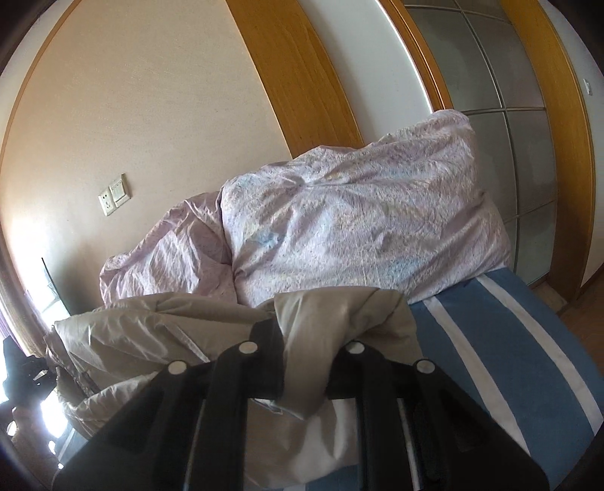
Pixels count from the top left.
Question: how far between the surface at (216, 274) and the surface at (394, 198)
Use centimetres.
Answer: approx. 39.5 centimetres

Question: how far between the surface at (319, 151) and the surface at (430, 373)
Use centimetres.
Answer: approx. 39.4 centimetres

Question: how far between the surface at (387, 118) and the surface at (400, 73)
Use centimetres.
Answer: approx. 12.7 centimetres

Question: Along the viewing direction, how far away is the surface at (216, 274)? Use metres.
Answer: approx. 0.491 metres

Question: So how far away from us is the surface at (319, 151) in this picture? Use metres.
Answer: approx. 0.392 metres

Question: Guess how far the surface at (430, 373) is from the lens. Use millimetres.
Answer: approx. 63 millimetres

